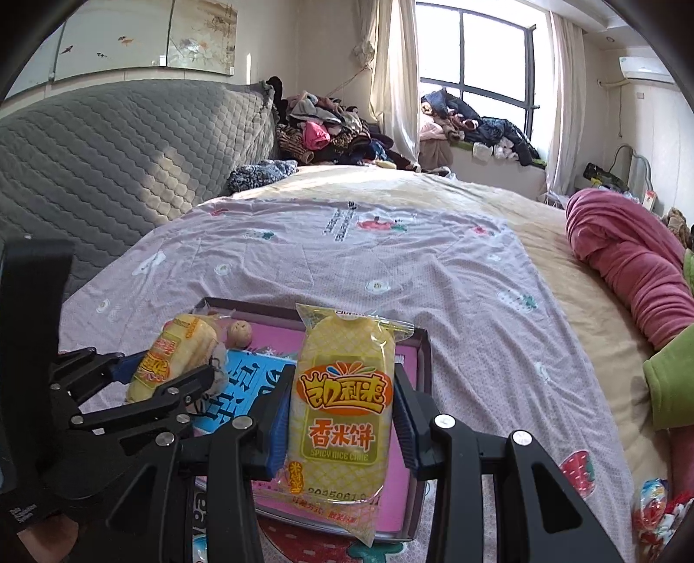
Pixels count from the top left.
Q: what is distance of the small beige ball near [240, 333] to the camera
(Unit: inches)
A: Approximately 11.8 in.
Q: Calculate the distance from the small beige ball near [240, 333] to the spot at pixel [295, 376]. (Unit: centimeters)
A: Approximately 22.7 cm.
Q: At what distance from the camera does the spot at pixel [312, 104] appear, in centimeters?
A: Approximately 146.7 cm.
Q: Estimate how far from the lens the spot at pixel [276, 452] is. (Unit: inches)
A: Approximately 2.7 in.
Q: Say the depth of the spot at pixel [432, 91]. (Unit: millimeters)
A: Approximately 2036 mm.
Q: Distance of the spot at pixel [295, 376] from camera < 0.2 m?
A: Yes.
